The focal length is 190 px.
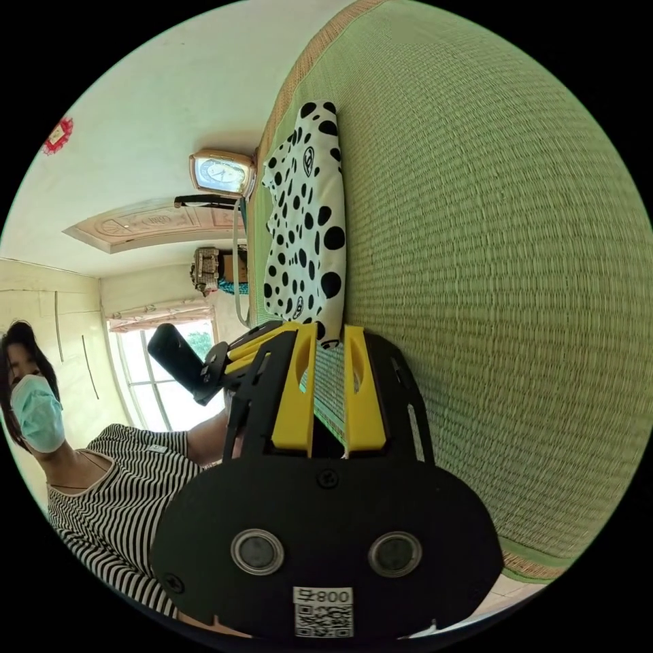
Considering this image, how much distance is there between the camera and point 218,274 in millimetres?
1895

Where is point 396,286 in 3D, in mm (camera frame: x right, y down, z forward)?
(43, -28, 108)

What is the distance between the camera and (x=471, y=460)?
0.206 ft

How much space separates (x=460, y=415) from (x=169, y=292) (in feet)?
10.488

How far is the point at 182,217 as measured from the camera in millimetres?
1154

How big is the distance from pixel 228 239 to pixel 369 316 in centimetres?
213.9

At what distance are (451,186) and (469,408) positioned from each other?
103 mm

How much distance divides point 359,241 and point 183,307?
300.3 cm

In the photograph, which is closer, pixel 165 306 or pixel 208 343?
pixel 165 306

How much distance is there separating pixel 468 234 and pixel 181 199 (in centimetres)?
145.0

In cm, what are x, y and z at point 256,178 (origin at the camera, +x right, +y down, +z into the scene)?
(-30.7, -68.1, 65.4)

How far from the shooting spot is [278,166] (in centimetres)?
22.9

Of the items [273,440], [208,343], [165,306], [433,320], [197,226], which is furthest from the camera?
[208,343]

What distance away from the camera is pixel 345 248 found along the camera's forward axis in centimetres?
14.6

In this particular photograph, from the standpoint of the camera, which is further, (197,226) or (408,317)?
(197,226)

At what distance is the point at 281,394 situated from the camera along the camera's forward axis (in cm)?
7.5

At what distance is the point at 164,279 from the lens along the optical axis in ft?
6.919

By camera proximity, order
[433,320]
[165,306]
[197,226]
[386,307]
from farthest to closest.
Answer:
[165,306] > [197,226] > [386,307] > [433,320]

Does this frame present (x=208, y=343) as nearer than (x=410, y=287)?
No

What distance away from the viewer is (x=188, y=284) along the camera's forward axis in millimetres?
2299

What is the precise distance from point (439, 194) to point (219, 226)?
2057mm

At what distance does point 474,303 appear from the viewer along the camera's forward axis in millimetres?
66

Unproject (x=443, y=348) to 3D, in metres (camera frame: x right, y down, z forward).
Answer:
(0.058, 0.008, 0.083)
